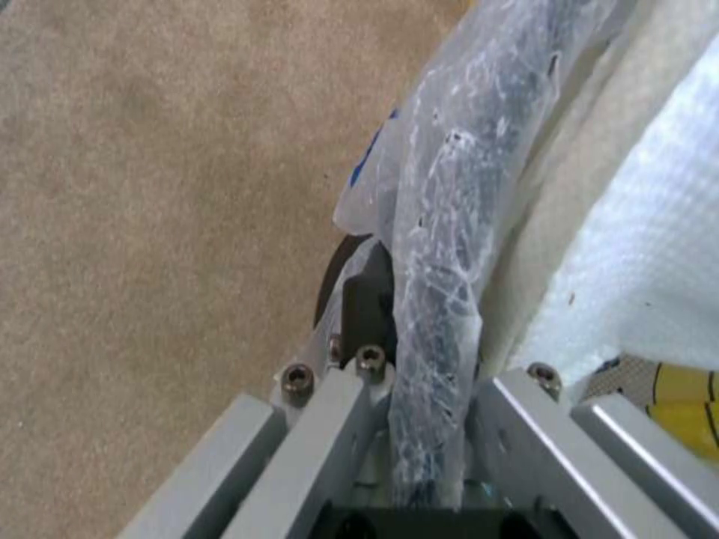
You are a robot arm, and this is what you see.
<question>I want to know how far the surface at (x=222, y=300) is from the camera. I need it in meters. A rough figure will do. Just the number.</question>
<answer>0.39</answer>
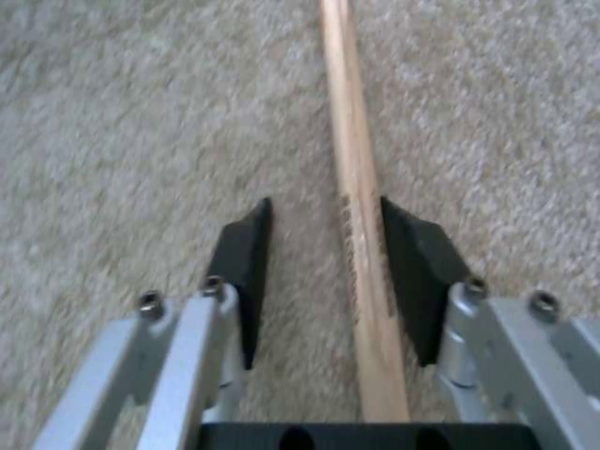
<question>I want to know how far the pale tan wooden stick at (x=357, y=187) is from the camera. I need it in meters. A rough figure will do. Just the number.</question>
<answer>0.11</answer>
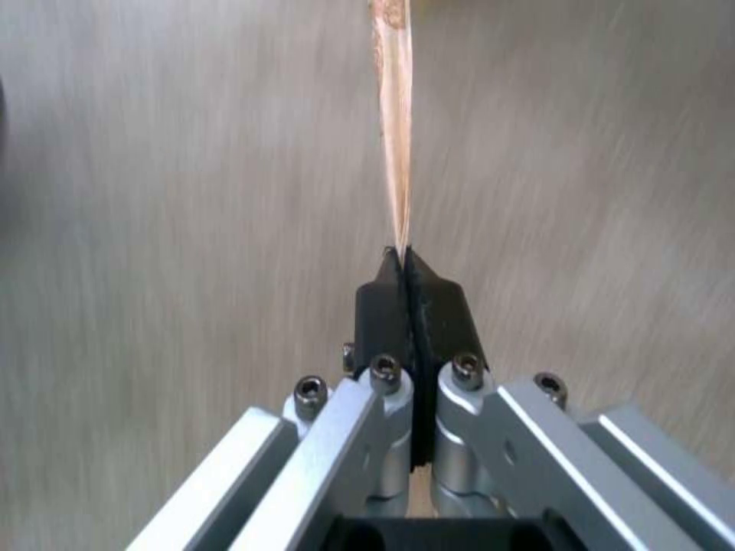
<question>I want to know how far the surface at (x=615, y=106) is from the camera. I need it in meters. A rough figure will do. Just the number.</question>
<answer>0.33</answer>
